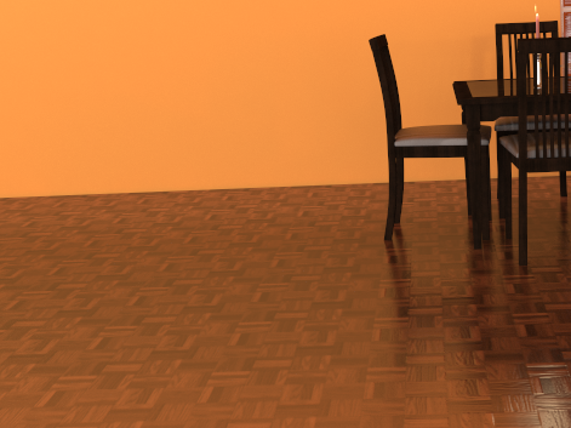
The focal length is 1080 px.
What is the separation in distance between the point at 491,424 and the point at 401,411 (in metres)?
0.23

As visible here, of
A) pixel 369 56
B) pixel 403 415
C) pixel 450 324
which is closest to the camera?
pixel 403 415

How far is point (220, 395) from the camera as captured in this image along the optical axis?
2802 millimetres

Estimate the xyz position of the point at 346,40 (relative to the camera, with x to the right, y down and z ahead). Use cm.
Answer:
(30, -86, 531)

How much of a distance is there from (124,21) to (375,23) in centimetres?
127

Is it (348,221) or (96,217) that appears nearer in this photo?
(348,221)

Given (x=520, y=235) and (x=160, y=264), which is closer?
(x=520, y=235)

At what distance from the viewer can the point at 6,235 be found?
481 centimetres

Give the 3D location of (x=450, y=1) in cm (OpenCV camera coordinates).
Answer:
(81, -104, 520)

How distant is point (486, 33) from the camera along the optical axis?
521 centimetres

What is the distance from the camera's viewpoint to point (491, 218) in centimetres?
447

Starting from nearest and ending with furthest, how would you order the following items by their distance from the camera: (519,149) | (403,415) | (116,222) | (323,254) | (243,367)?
1. (403,415)
2. (243,367)
3. (519,149)
4. (323,254)
5. (116,222)

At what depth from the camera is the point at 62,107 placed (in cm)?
557

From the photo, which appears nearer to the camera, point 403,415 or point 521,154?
point 403,415

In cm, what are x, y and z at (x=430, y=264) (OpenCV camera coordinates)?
(52, 18, 387)

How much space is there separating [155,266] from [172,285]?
11.7 inches

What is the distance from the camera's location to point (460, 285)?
359cm

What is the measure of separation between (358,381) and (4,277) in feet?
5.91

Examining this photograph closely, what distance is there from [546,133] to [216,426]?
171cm

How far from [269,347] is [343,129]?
2439 mm

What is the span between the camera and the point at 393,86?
4.40 meters

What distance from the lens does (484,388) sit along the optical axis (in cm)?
271

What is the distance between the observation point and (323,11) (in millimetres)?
5293
